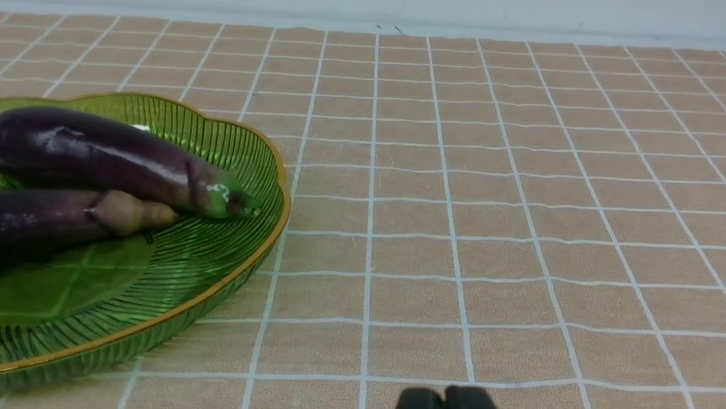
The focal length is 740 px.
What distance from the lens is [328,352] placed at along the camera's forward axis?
1.110ft

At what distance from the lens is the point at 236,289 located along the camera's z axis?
1.195 ft

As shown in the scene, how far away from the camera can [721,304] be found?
1.225ft

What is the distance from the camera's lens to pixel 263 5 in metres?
0.742

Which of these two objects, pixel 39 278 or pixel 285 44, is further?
pixel 285 44

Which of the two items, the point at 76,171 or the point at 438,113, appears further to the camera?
the point at 438,113

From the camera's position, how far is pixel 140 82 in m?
0.603

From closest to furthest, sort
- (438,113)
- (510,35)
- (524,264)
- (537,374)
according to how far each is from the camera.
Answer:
1. (537,374)
2. (524,264)
3. (438,113)
4. (510,35)

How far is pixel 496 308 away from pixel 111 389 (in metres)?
0.182

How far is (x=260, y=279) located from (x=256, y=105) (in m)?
0.219

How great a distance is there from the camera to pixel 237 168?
433 millimetres

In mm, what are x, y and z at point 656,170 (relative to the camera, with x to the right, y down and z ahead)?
(202, -24, 501)

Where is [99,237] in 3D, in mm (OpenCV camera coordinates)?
(-137, 18, 400)

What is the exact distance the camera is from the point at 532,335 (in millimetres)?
350

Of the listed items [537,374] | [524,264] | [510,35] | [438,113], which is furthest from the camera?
[510,35]

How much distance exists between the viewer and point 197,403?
31.0cm

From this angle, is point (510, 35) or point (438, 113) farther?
point (510, 35)

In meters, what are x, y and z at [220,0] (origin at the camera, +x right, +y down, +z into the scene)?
(-0.136, -0.196, 0.742)

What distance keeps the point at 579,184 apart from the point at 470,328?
172 millimetres

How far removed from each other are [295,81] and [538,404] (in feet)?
1.248

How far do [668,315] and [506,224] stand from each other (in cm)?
10.9

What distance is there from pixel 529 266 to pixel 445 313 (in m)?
0.065

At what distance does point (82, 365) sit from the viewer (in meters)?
0.306
